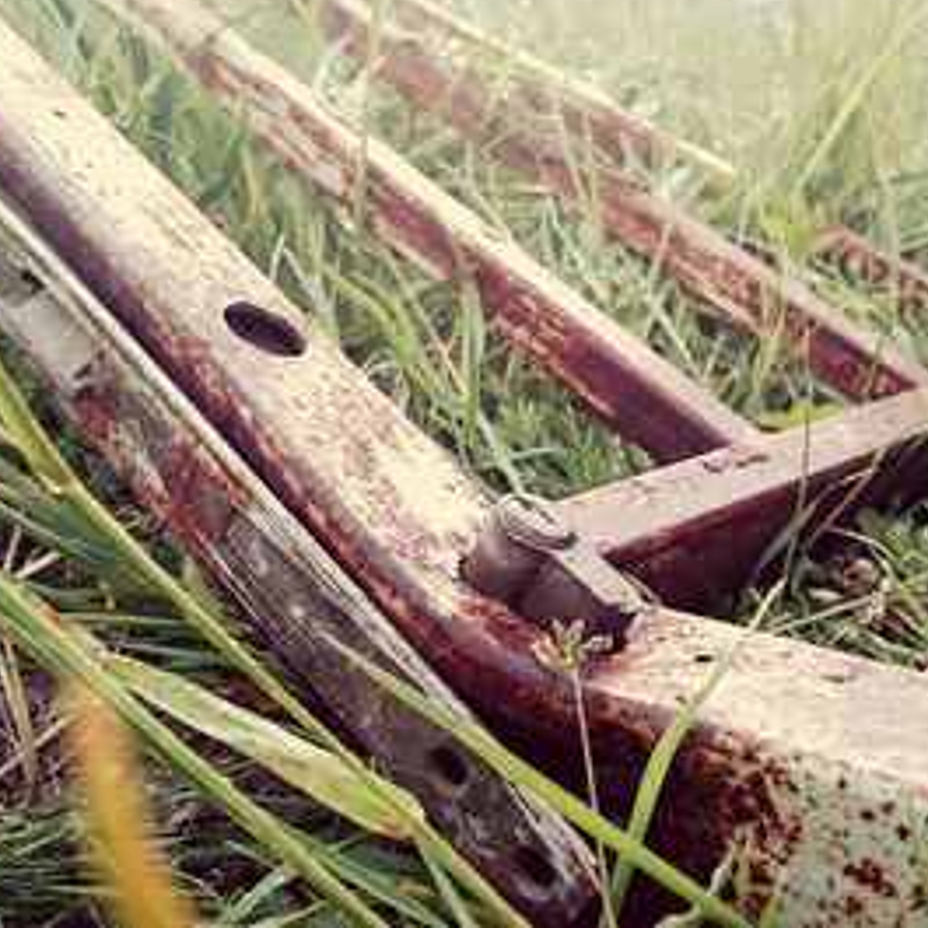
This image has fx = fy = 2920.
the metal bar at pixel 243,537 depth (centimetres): 85
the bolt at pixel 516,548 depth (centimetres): 82
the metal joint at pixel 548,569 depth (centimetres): 82
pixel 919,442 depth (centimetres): 107
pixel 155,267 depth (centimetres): 90
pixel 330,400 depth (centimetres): 88
